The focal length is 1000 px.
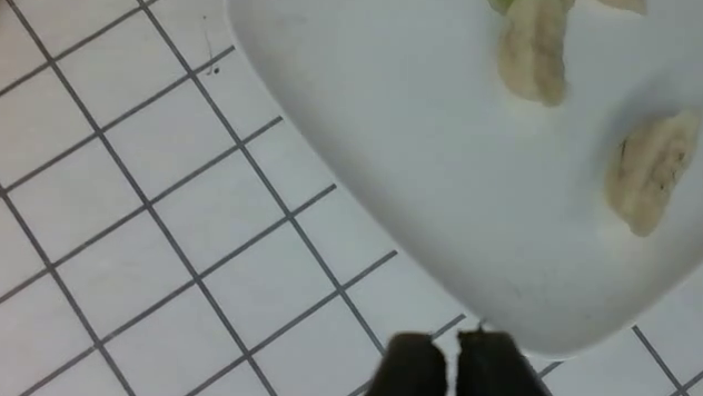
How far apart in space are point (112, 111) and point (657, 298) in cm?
24.8

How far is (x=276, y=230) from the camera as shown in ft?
1.442

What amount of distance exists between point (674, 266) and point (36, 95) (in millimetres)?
288

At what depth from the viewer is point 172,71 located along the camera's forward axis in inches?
17.89

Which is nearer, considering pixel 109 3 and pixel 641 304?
pixel 641 304

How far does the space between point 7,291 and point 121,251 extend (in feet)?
0.162

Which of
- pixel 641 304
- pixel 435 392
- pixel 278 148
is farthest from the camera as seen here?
pixel 278 148

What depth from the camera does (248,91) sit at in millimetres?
451

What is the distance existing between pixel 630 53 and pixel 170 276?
0.737ft

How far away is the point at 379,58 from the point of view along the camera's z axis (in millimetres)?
445

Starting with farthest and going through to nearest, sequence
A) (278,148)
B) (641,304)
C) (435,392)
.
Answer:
(278,148)
(641,304)
(435,392)

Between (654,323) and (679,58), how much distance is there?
0.391ft

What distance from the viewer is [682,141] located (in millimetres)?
419

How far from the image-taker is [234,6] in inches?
17.00

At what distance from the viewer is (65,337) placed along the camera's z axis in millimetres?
435

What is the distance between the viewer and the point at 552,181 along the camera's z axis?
0.433 meters

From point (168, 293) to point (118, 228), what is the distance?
36 mm

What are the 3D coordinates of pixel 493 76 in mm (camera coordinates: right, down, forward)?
(63, -54, 442)

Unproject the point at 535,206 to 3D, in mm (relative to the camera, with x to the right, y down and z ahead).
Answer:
(80, 4, 431)

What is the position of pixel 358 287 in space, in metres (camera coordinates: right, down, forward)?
(0.003, 0.038, 0.433)

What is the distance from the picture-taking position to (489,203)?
0.432m

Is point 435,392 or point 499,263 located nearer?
point 435,392

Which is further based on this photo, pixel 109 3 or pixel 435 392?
pixel 109 3
